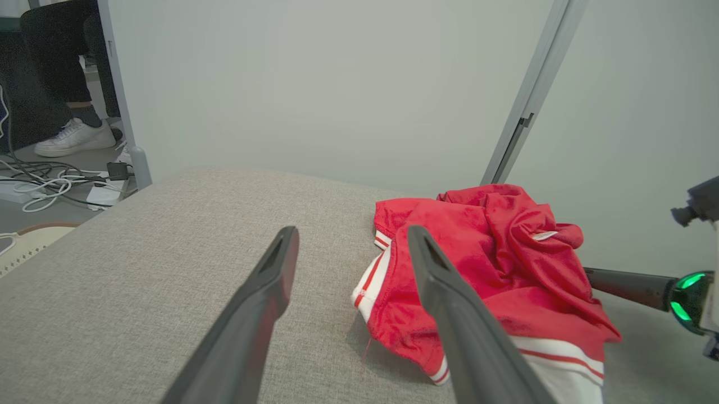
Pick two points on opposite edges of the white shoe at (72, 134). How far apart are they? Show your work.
Physical span ≈ 14.1 cm
Opposite edges: (70, 120), (76, 153)
Span in the image = √((76 − 70)² + (153 − 120)²) = 34 px
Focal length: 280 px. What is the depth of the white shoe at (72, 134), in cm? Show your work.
Distance from the camera = focal length × physical span / span in the image = 280 × 14.1 / 34 = 116.1 cm
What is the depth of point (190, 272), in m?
0.240
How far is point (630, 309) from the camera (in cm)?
27.6
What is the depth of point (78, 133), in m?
1.132
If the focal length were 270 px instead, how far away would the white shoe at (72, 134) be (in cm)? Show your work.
Distance from the camera = focal length × physical span / span in the image = 270 × 14.1 / 34 = 112.0 cm
